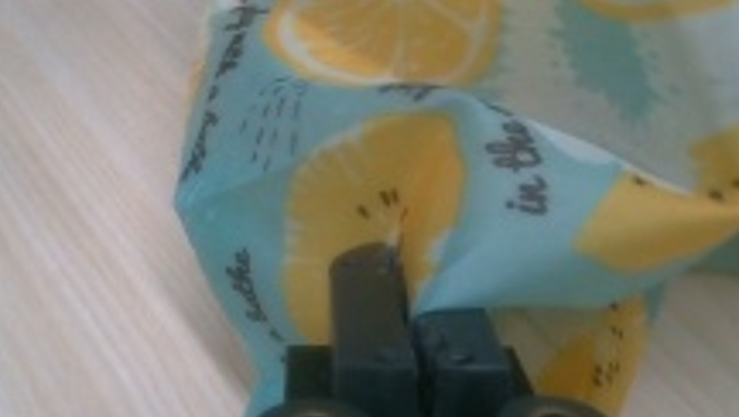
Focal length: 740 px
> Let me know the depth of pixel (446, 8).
Roughly 4.8in.
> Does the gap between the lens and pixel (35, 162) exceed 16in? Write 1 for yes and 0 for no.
0
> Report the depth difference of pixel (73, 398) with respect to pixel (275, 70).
Roughly 1.1in.
